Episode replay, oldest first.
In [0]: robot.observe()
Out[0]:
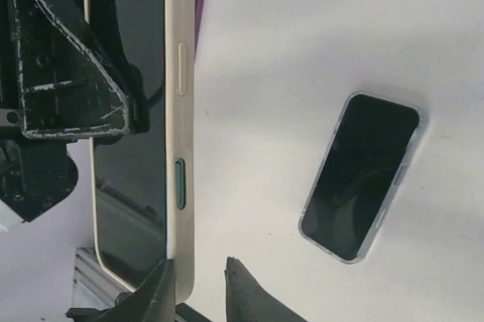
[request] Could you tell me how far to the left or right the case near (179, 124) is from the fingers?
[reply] 8 mm to the left
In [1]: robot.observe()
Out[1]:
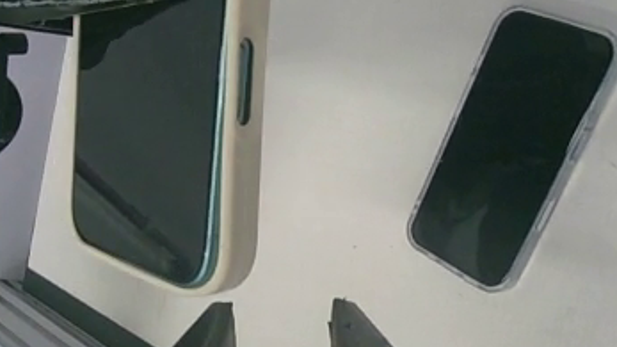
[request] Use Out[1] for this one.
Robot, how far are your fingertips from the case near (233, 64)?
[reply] 57 mm
